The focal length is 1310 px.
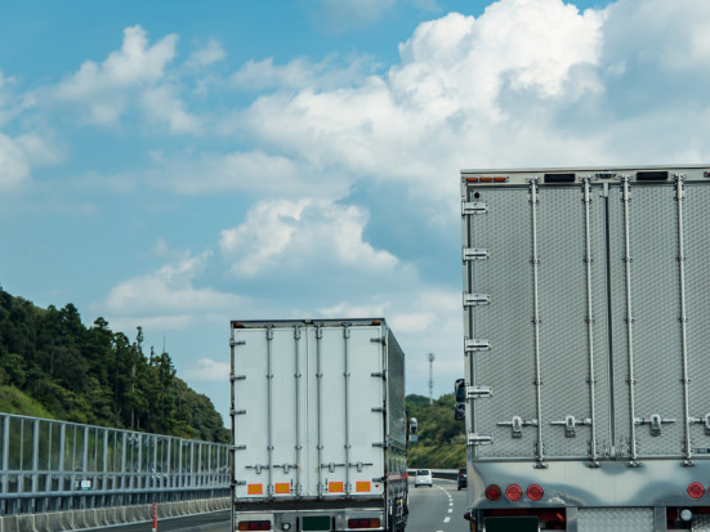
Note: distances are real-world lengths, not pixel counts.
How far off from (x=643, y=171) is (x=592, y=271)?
3.34 ft

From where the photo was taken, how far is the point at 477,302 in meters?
11.3

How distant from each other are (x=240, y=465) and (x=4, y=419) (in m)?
11.5

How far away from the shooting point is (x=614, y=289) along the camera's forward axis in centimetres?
1130

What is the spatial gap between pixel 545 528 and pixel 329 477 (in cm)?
960

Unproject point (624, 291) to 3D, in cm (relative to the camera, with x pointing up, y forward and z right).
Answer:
(-23, 1128, 235)

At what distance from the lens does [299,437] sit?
20.4 metres

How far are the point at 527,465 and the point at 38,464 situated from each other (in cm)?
2354

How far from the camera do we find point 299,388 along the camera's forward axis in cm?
2047

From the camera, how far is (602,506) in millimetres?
10973

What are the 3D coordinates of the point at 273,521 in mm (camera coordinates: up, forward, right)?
(-3962, 20414, -1256)

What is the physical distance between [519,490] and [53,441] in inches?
969

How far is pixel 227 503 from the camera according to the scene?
168 feet

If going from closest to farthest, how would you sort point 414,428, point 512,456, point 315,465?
point 512,456 < point 315,465 < point 414,428

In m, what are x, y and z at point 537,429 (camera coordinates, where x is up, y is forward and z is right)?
(-1.40, 11.10, 1.56)

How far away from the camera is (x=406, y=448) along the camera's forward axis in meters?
25.4

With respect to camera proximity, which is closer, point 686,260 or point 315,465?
point 686,260

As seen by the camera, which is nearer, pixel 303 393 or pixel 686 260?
pixel 686 260

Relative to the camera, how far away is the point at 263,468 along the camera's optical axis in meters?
20.4

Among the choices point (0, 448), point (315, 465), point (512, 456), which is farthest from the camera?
point (0, 448)

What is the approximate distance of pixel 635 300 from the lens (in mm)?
11256

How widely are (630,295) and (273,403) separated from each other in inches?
398

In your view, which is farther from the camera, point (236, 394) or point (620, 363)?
point (236, 394)
